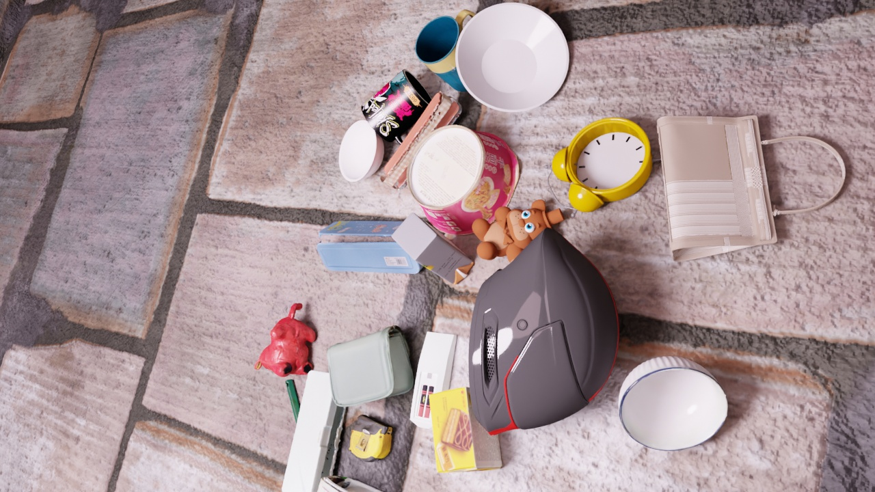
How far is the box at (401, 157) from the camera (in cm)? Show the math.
Edge pixels: (451, 98), (389, 186)
Physical size ~ 18.0 cm
Apparent size = sqrt((451 - 389)**2 + (186 - 98)**2) = 108 px
Focal length ~ 630 px
Depth = focal length * physical size / apparent size = 630 * 18.0 / 108 = 105.0 cm
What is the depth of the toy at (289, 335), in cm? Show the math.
Edge pixels: (296, 303), (296, 375)
Physical size ~ 12.6 cm
Apparent size = 375 - 303 = 72 px
Depth = focal length * physical size / apparent size = 630 * 12.6 / 72 = 110.2 cm
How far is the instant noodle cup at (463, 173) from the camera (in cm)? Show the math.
Edge pixels: (406, 179), (518, 179)
Physical size ~ 17.6 cm
Apparent size = 518 - 406 = 112 px
Depth = focal length * physical size / apparent size = 630 * 17.6 / 112 = 99.0 cm
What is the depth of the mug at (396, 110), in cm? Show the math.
Edge pixels: (373, 128), (422, 85)
Physical size ~ 11.3 cm
Apparent size = sqrt((422 - 373)**2 + (128 - 85)**2) = 65 px
Depth = focal length * physical size / apparent size = 630 * 11.3 / 65 = 109.5 cm
